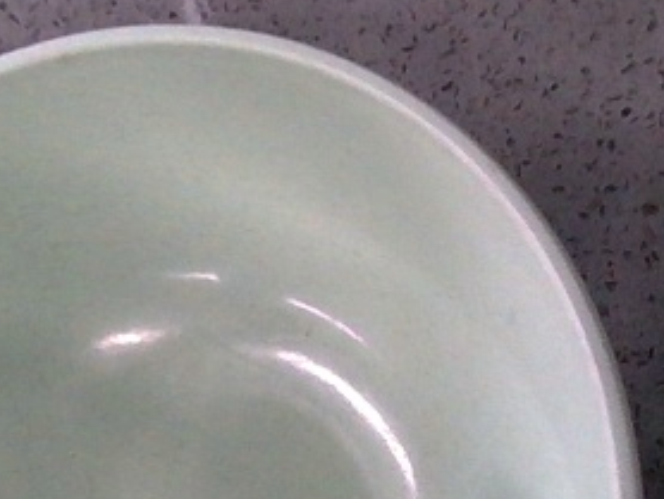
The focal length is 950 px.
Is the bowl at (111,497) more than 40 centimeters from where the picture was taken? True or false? False.
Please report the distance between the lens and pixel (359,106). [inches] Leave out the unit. 4.9
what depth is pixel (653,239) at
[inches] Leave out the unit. 6.9
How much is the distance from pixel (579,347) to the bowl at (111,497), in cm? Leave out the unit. 10.2
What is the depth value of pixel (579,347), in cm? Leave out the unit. 10.8
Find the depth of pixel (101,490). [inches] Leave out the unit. 6.9
